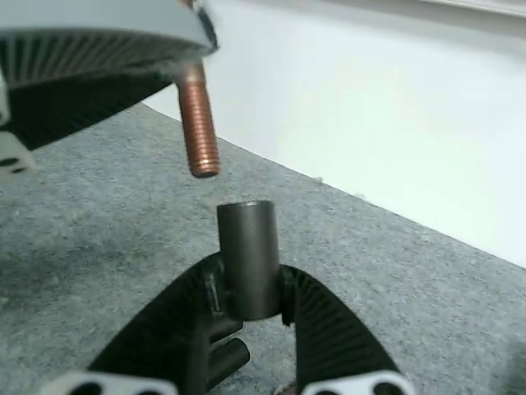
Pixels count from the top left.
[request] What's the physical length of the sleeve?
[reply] 3.8 cm.
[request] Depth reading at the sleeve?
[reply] 12.4 cm.
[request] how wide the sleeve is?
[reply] 1.9 cm.
